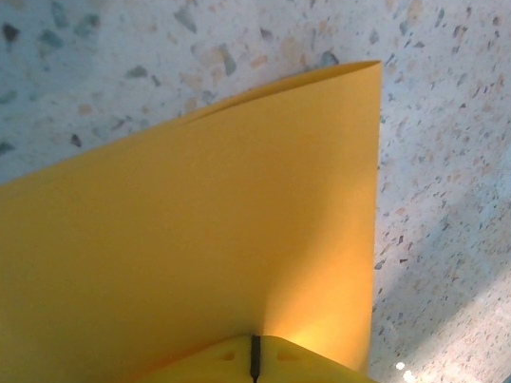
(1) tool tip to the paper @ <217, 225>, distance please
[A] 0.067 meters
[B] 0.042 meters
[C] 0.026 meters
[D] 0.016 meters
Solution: B
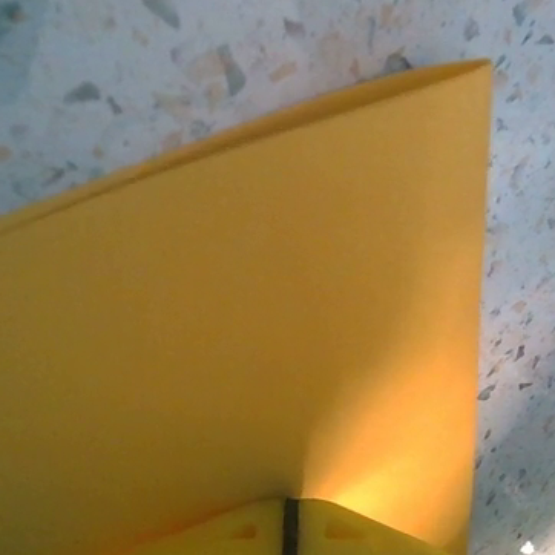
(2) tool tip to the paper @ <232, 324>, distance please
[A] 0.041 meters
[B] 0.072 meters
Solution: A
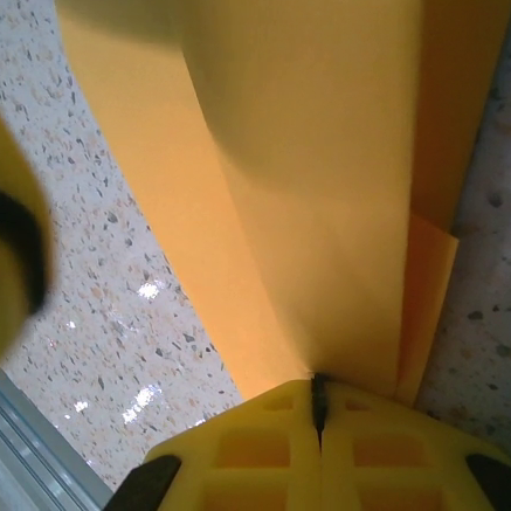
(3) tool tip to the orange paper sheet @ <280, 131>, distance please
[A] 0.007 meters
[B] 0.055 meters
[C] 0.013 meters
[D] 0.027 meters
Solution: B
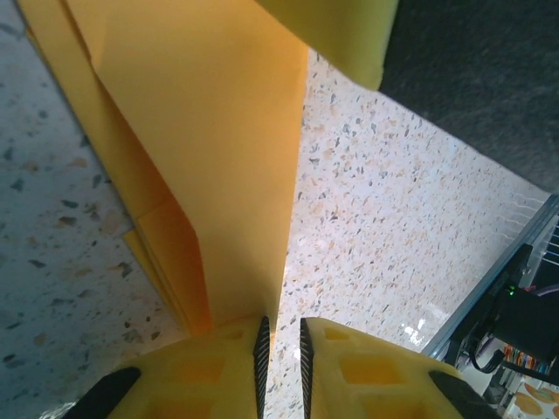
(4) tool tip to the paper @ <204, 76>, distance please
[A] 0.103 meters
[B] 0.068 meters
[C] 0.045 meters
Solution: B
